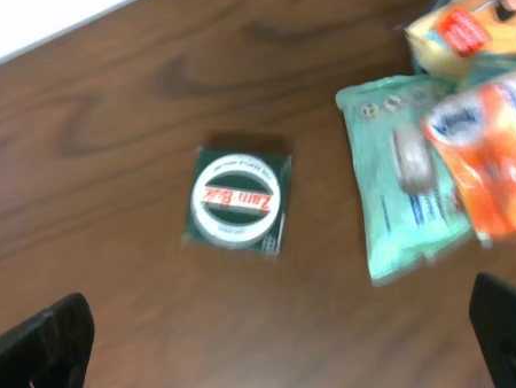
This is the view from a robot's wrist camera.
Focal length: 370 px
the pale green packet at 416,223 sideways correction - 86 millimeters to the right
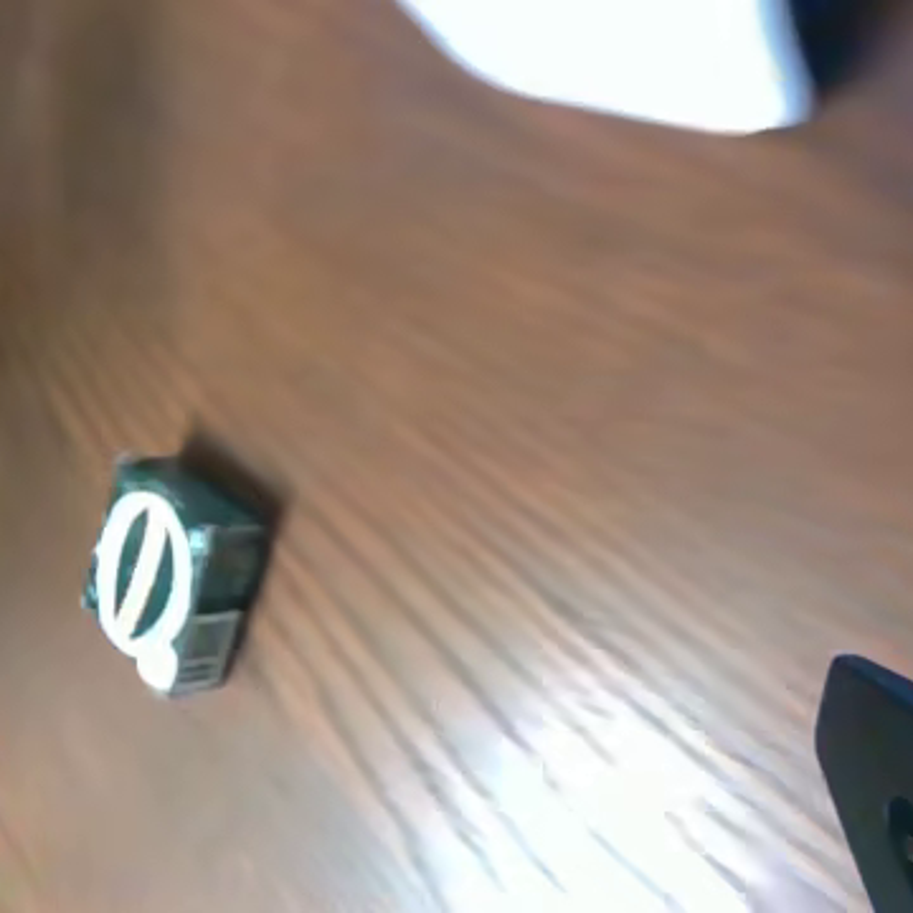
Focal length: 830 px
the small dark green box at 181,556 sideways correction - 64 millimeters to the left
